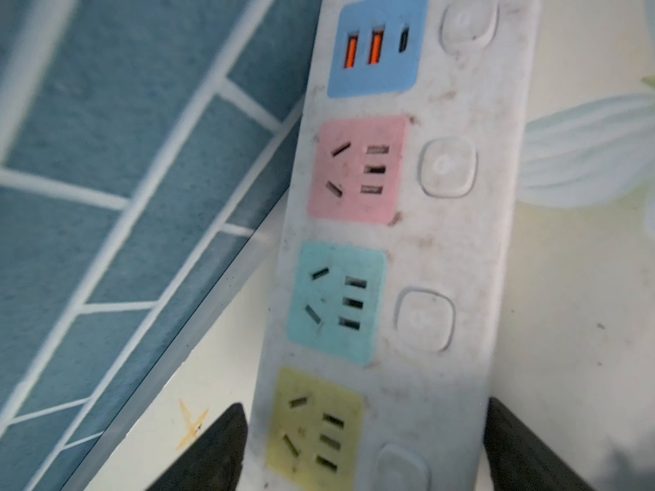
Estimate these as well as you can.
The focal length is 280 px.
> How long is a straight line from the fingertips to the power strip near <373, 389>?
About 25 mm from the power strip near <373, 389>.
